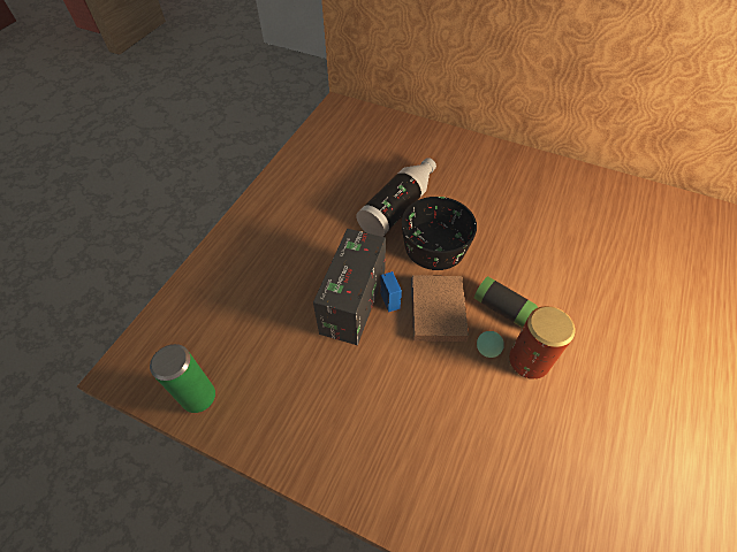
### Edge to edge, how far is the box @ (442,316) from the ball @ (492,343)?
Approx. 1.5 cm

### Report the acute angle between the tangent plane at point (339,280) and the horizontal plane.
Approx. 0°

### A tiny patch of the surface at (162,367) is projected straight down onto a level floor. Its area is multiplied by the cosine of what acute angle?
Approx. 0°

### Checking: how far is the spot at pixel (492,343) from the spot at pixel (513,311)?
Approx. 7.5 cm

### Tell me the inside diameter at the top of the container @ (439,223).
Approx. 12.8 cm

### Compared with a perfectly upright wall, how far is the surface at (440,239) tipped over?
Approx. 90°

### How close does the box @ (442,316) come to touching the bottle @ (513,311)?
Approx. 1.7 cm

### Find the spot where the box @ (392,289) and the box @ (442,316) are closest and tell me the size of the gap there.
Approx. 2.2 cm

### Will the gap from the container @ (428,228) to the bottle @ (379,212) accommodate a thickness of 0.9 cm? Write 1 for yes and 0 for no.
1

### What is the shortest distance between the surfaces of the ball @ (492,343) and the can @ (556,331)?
Approx. 1.3 cm

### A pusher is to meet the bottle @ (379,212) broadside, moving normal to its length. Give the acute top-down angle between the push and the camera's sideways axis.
Approx. 38°

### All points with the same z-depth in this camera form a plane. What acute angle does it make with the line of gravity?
Approx. 55°

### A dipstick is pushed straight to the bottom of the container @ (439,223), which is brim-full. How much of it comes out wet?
Approx. 5.7 cm

